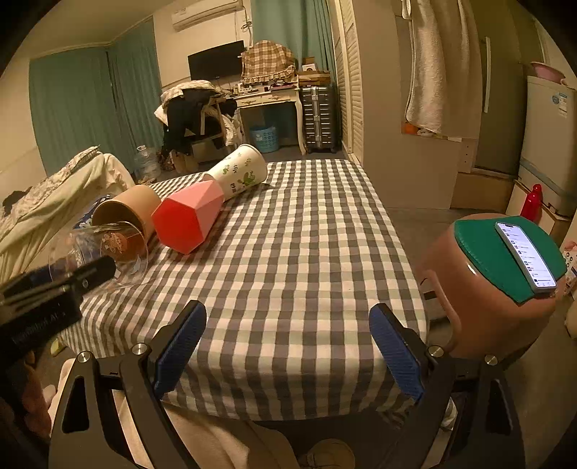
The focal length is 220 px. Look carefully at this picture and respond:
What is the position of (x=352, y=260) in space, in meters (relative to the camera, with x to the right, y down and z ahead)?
(0.056, 0.016, 0.189)

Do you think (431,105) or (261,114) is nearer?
(431,105)

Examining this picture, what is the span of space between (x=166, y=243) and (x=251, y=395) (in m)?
0.176

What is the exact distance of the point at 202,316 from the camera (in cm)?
10.4

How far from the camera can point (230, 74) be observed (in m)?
1.928

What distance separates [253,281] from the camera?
0.612 ft

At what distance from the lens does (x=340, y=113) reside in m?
1.924

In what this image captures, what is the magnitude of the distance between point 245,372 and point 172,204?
167 millimetres

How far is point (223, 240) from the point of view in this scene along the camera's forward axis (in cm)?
23.7

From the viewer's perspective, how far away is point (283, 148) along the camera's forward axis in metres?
2.359

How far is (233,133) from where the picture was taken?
164.4 centimetres

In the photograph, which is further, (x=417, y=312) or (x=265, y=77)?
(x=265, y=77)

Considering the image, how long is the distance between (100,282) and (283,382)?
5.75 inches

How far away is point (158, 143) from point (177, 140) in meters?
1.814

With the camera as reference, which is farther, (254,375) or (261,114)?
(261,114)

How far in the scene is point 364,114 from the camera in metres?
0.877

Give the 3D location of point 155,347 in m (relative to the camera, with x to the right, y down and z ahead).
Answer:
(-0.050, 0.040, 0.066)
